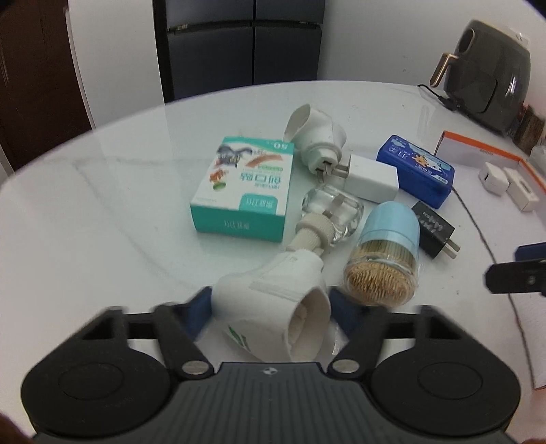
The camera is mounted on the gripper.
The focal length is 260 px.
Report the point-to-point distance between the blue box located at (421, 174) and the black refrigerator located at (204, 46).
109.1 cm
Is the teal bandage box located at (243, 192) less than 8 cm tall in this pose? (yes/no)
Yes
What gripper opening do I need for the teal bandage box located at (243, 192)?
6.7 cm
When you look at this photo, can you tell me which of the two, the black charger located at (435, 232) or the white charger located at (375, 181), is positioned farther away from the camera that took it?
The white charger
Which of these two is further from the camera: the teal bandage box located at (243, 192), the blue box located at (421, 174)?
The blue box
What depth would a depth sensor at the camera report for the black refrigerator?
86.7 cm
